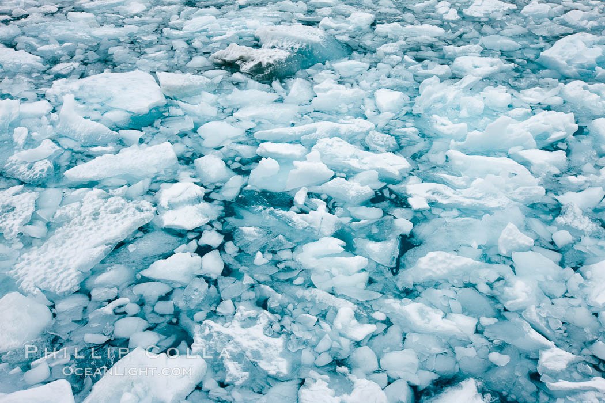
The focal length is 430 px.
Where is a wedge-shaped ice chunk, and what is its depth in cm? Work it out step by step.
Pixel: (79, 241)
Edge pixels: (20, 285), (146, 201)
Size in the image = sqrt((146 - 20)**2 + (285 - 201)**2) = 151 px
Real size ~ 140.0 cm
Depth = focal length * real size / size in the image = 430 * 140.0 / 151 = 398.7 cm
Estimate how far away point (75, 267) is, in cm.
376.5
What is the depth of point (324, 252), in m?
3.971
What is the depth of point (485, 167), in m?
4.823
